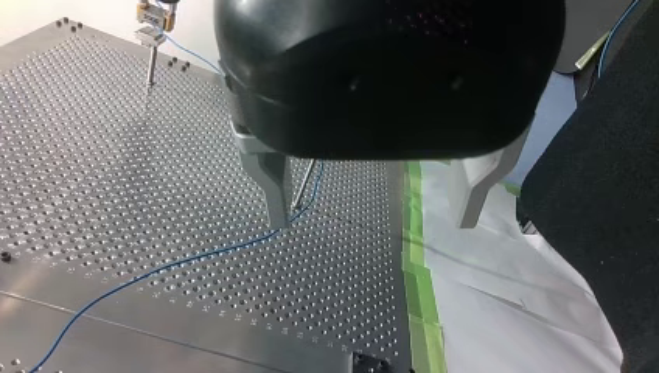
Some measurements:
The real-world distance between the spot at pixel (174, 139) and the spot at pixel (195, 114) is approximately 10 cm.
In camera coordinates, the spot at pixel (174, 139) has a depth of 83 cm.
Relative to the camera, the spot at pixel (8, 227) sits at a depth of 56 cm.
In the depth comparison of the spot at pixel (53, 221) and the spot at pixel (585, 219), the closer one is the spot at pixel (53, 221).
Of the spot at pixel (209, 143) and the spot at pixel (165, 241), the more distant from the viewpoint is the spot at pixel (209, 143).
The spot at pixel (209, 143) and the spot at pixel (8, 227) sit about 36 cm from each other.
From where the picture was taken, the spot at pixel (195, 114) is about 91 cm away.
